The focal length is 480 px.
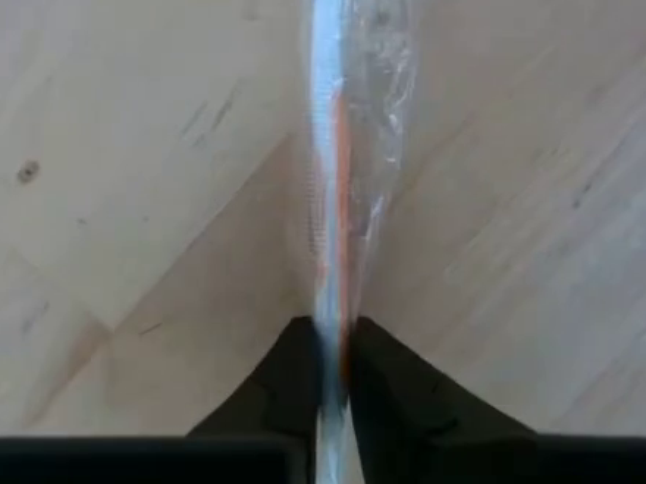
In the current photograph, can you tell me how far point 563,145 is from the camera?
0.111m

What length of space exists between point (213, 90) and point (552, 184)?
78 mm

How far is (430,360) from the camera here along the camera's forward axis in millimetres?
114

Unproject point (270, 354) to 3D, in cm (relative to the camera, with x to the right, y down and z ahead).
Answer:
(-0.9, 2.0, 8.4)

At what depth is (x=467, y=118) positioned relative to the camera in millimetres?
108

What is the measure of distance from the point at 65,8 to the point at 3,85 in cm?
2.1

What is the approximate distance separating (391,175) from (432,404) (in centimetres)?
5.5

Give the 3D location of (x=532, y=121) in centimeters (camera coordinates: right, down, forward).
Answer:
(4.6, -2.7, 11.0)

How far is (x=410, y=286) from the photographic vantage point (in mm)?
111

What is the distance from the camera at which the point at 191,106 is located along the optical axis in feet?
0.329

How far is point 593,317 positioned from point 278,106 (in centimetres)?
8.9

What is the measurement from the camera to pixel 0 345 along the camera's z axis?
0.333 feet

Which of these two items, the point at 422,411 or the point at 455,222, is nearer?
the point at 422,411

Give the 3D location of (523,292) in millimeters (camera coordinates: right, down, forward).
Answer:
(46, 12, 115)

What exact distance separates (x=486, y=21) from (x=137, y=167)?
0.268 ft

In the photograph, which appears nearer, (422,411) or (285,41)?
(422,411)

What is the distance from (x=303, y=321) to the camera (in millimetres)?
103

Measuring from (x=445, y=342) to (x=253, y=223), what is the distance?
0.174 ft

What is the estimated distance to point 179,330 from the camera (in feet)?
0.348

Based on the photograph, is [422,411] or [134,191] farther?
[134,191]

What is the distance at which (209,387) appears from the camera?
0.109 meters
